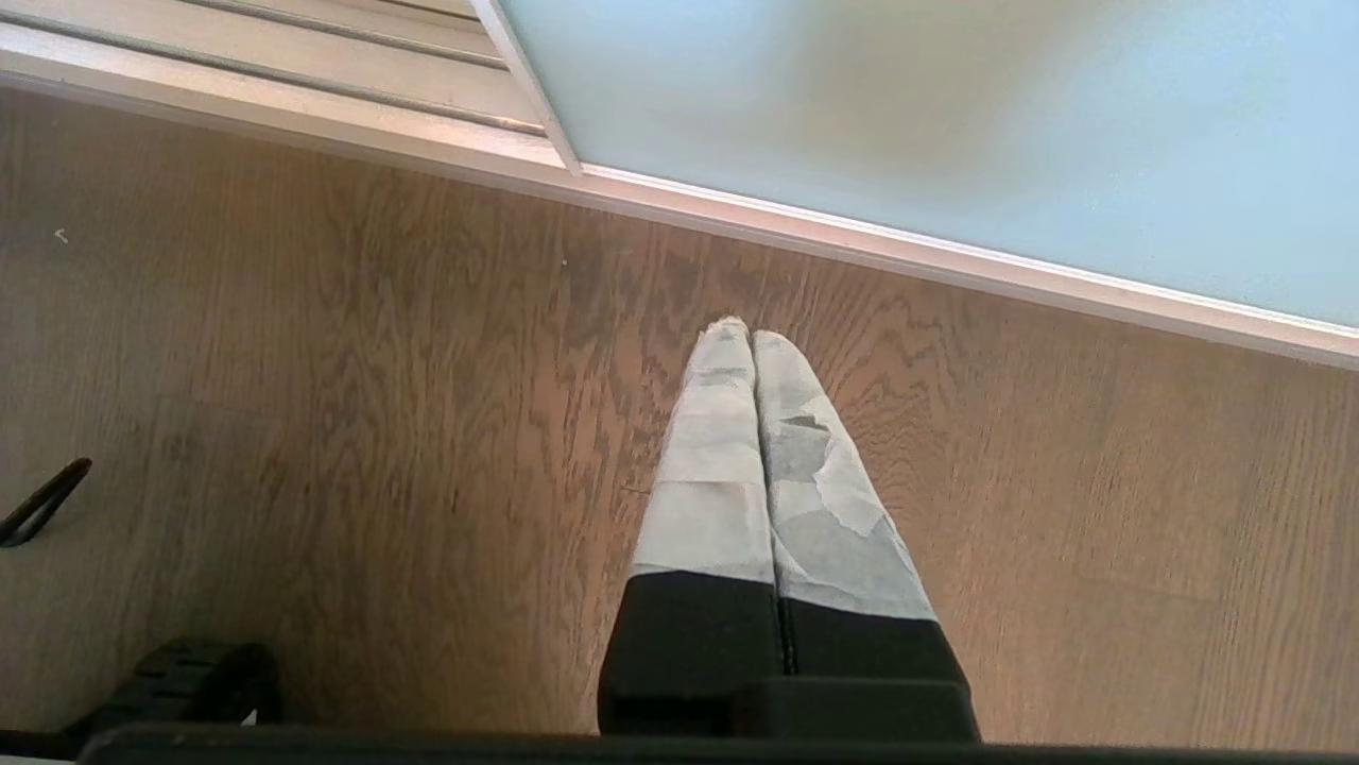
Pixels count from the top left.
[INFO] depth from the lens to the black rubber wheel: 49.5 centimeters
